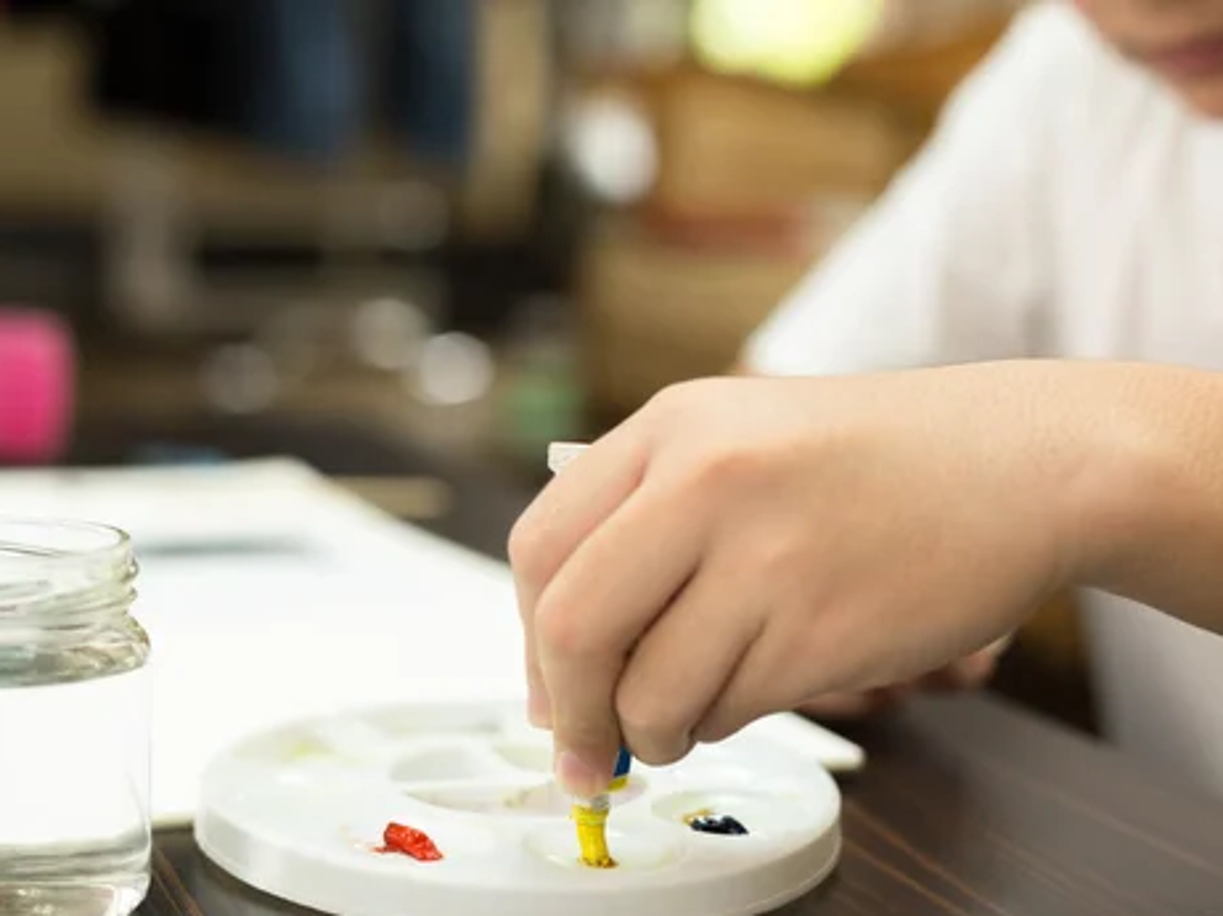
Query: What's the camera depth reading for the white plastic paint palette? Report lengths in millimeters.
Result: about 777 millimeters
